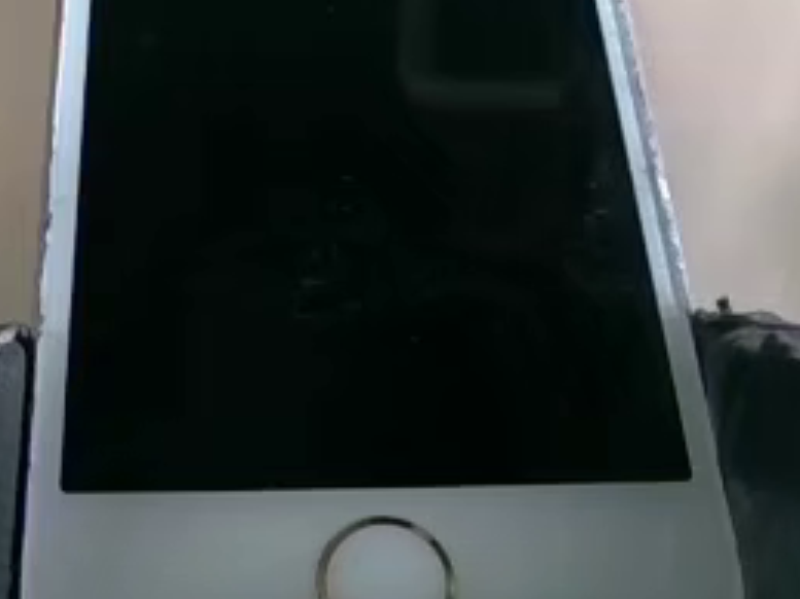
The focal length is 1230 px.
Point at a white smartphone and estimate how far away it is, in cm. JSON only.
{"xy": [375, 452], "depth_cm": 9.7}
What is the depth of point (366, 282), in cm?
10.5
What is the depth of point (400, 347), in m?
0.102
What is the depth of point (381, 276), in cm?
10.6
